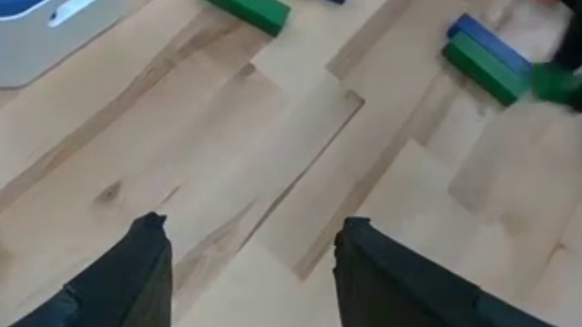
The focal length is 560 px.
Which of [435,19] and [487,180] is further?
[435,19]

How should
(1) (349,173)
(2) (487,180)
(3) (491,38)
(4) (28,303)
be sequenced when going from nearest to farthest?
1. (4) (28,303)
2. (1) (349,173)
3. (2) (487,180)
4. (3) (491,38)

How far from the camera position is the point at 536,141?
0.500 m

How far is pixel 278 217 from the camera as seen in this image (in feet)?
1.239

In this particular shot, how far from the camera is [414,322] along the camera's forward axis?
76 millimetres

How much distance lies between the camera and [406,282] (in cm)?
8.1

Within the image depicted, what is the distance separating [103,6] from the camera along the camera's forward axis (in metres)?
0.359

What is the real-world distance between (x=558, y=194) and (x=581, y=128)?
8.2cm

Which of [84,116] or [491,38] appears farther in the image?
[491,38]

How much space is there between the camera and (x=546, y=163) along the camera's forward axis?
49.3cm

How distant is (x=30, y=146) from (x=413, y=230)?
0.266 metres

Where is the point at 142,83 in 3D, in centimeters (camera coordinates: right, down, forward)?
(-10.5, -5.6, 38.5)

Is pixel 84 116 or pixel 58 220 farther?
pixel 84 116

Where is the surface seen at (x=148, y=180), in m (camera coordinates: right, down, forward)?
(-0.093, 0.011, 0.354)

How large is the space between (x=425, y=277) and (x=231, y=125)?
323 millimetres

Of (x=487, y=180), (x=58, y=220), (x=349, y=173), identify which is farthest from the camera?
(x=487, y=180)

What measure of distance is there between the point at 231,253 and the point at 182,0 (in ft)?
0.677

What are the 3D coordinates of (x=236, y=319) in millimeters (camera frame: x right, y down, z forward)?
(-33, 93, 336)

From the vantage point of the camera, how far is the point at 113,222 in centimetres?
33.3

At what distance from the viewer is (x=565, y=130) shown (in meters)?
0.519

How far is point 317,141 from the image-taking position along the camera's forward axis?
0.418m

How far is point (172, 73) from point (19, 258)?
168 millimetres

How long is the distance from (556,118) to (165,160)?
1.147ft
